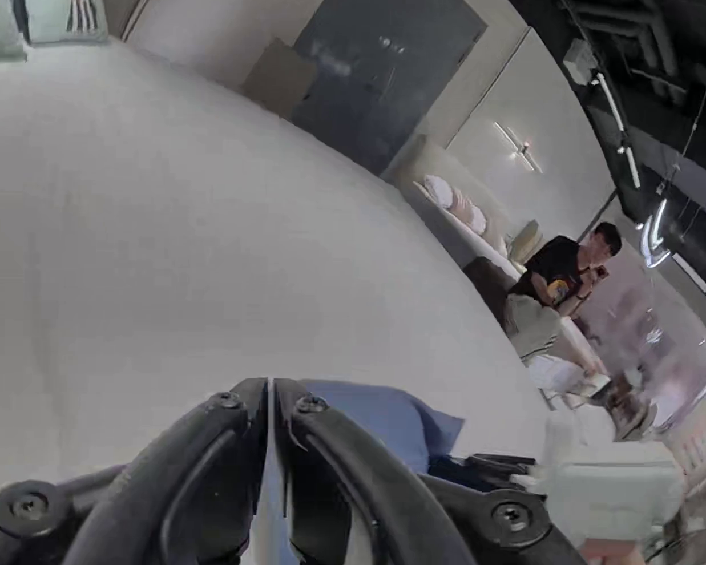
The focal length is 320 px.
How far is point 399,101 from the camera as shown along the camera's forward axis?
278.8cm

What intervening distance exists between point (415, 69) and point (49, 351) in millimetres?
3306

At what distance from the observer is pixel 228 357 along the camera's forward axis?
0.240 meters

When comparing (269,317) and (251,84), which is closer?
(269,317)

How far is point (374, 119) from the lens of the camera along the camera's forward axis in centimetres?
285.3

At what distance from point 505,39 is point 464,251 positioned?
244.2cm

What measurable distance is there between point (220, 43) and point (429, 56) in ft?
6.287

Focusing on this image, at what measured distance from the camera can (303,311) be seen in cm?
35.3

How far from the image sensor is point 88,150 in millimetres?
276

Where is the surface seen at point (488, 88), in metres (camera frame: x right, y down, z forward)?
(1.552, -1.969, 2.904)

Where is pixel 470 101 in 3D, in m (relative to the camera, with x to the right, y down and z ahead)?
(1.319, -1.815, 2.960)

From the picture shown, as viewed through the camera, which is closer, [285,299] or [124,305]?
[124,305]

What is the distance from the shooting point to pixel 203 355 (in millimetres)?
225

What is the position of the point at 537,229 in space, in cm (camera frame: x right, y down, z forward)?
(271.6, -67.4, 428.6)

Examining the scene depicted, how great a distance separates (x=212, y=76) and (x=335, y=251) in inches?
100.28

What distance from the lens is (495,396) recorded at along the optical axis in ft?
1.816

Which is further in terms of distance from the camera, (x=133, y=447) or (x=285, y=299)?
(x=285, y=299)

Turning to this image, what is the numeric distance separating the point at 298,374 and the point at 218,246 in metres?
0.164

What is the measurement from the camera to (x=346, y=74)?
98.03 inches

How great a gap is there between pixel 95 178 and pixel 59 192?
5.7cm

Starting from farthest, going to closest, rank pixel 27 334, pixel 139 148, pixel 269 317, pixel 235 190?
pixel 235 190, pixel 139 148, pixel 269 317, pixel 27 334

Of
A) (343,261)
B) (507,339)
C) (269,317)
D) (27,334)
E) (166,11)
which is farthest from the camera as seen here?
(166,11)

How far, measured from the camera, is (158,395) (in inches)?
6.92
